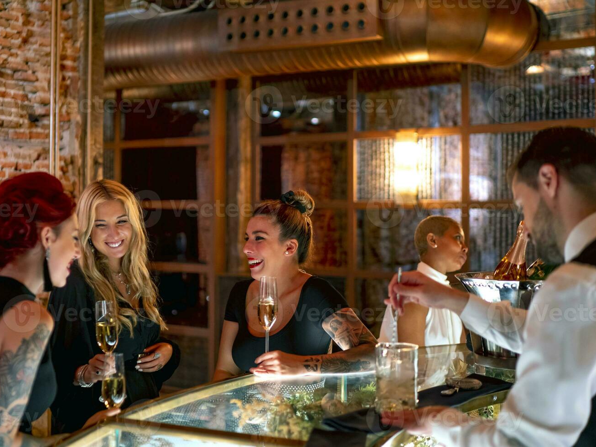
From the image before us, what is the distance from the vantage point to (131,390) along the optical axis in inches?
93.1

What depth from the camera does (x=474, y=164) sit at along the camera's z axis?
4857 millimetres

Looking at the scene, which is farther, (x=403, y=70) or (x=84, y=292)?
(x=403, y=70)

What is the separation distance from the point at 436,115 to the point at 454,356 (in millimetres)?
3264

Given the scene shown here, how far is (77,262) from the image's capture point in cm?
251

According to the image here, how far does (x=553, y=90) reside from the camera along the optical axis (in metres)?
4.64

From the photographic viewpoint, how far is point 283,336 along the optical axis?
8.30 feet

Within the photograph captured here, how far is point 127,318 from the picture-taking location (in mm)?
2507

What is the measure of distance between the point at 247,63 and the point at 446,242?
2438 millimetres

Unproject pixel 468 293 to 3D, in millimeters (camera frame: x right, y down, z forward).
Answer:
(477, 195, 1770)

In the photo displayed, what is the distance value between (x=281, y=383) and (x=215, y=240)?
385cm

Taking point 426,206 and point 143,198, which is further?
point 143,198

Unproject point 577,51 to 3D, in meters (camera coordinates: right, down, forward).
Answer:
(1.99, -1.22, 4.50)

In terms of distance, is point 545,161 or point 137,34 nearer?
point 545,161

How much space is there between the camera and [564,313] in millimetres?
1113

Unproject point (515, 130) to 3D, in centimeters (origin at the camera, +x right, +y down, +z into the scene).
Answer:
(160, -69, 466)

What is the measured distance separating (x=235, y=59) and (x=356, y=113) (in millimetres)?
1107

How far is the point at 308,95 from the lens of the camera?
17.8 ft

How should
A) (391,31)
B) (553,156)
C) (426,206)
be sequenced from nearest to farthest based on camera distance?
(553,156) < (391,31) < (426,206)

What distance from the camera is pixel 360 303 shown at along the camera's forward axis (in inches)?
204

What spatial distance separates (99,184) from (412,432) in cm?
176

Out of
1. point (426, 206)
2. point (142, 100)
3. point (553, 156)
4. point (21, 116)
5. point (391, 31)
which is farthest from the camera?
point (142, 100)

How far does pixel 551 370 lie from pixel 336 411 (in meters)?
0.56
